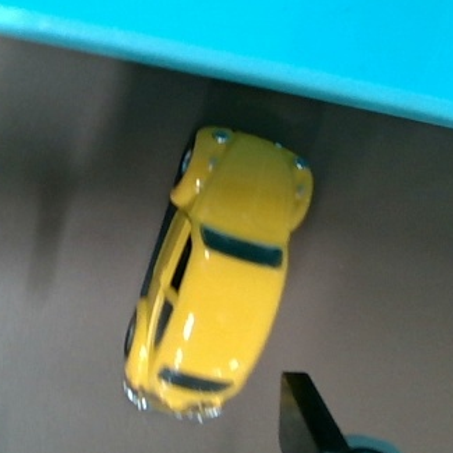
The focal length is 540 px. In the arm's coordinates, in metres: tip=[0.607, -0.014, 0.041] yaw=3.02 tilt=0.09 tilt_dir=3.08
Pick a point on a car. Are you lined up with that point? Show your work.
Car: pixel (220, 275)
Spot straight below the gripper: (123, 328)
Error right in the image ≈ 0.033 m
Error up in the image ≈ 0.027 m
Image right, in the arm's axes = (cos(yaw), sin(yaw)) = (cos(3.02), sin(3.02)) = (-0.993, 0.121)
Image up, in the arm's axes = (-sin(yaw), cos(yaw)) = (-0.121, -0.993)
Move = error right × image right + error up × image up = 0.033 × (-0.993, 0.121) + 0.027 × (-0.121, -0.993) = (-0.036, -0.023) m
Goal = tip + move = (0.607, -0.014) + (-0.036, -0.023) = (0.571, -0.037) m
Distance to move = √((-0.036)² + (-0.023)²) = 0.043 m
Lined up (within 0.02 m)? 0.043 ≥ 0.02, so no
